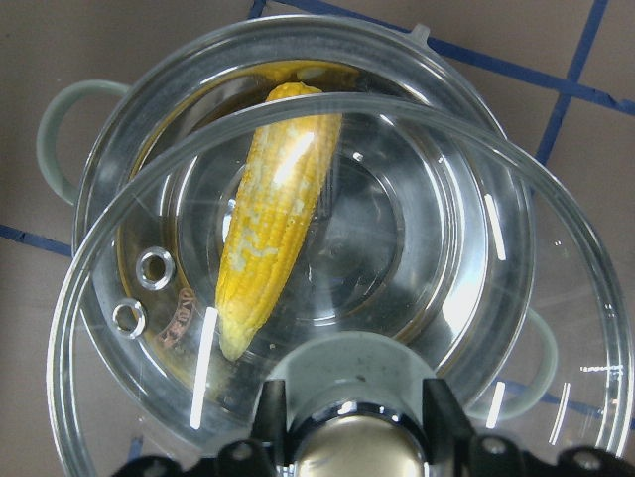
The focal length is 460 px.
- Length of the straight line joining the surface at x=112, y=290 and the surface at x=506, y=240?
A: 4.0 inches B: 2.0 inches C: 8.1 inches D: 16.2 inches
- C
- So how far away from us is the surface at x=351, y=147 in this picture?
A: 2.1 inches B: 3.7 inches C: 11.8 inches D: 6.6 inches
- C
- Is the surface at x=215, y=301 nearer to the camera than the surface at x=516, y=151, or the other way round?
A: the surface at x=215, y=301 B: the surface at x=516, y=151
- B
- Give the depth of the surface at x=104, y=66 relative to the camera.
A: 21.2 inches B: 13.9 inches
- B
